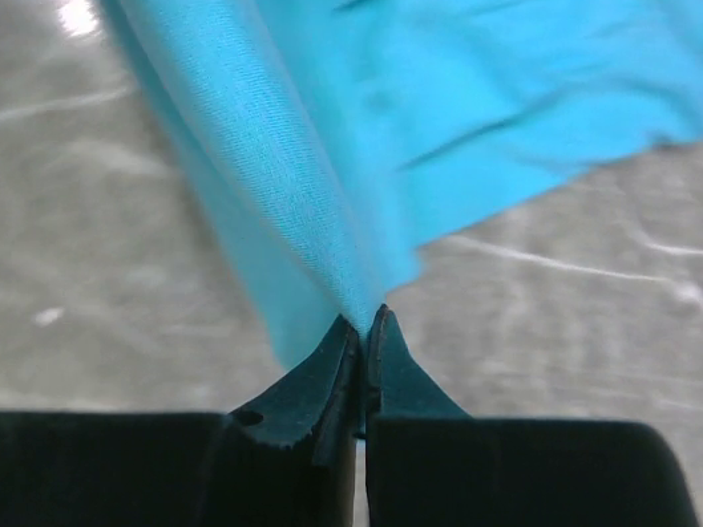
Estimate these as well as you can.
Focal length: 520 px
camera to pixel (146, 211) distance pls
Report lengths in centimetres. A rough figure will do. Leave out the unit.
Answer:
25
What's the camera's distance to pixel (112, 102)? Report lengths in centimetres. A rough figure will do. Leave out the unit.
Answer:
23
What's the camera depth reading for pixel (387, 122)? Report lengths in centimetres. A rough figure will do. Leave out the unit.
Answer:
25
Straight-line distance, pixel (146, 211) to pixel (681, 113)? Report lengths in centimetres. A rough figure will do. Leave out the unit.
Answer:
28
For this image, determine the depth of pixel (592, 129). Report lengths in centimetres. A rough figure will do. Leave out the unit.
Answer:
27
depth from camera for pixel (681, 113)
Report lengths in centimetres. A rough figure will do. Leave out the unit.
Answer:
27
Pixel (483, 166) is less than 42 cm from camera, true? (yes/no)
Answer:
yes
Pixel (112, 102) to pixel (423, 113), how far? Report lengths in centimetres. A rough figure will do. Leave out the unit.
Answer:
14
